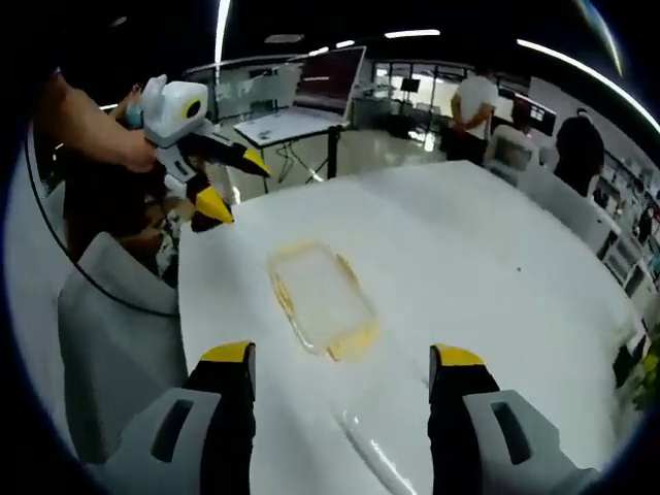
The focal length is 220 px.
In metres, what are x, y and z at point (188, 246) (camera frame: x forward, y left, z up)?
(0.369, 0.308, 0.008)

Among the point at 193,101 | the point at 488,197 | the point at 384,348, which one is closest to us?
the point at 193,101

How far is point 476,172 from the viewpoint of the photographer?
0.770 meters

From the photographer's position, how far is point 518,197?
2.092 ft

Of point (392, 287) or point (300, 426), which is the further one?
point (392, 287)

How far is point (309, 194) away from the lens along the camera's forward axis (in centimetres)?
51.9

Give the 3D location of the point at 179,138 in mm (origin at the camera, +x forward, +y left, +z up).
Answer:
(184, 191, 135)

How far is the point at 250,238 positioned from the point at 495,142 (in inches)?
89.34

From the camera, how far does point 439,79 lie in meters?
3.396

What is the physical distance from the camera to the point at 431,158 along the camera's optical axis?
10.803 feet

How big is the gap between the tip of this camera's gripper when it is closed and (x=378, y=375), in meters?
0.131

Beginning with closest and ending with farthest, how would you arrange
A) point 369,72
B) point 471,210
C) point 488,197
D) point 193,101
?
point 193,101 < point 471,210 < point 488,197 < point 369,72

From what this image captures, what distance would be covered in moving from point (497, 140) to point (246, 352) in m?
2.376

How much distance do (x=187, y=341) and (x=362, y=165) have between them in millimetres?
2841

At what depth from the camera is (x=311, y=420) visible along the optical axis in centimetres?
17.8

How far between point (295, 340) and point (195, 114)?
0.299m

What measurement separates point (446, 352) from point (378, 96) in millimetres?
5340

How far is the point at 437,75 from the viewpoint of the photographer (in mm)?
3369

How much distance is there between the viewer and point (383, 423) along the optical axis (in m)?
0.176

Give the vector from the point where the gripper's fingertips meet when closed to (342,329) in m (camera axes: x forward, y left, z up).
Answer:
(0.136, 0.006, -0.044)

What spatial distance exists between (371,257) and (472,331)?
203 millimetres

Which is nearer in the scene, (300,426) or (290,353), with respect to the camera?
(300,426)

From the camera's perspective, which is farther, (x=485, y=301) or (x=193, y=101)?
(x=485, y=301)

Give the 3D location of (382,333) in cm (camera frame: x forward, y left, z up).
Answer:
(26.0, -5.5, -10.5)

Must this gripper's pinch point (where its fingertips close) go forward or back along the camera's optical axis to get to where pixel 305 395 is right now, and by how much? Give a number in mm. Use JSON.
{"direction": "forward", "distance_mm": 72}

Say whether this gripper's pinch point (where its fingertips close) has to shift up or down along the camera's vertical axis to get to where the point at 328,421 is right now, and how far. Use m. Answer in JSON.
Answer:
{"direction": "down", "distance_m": 0.124}

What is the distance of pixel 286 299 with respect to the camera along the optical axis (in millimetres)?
294
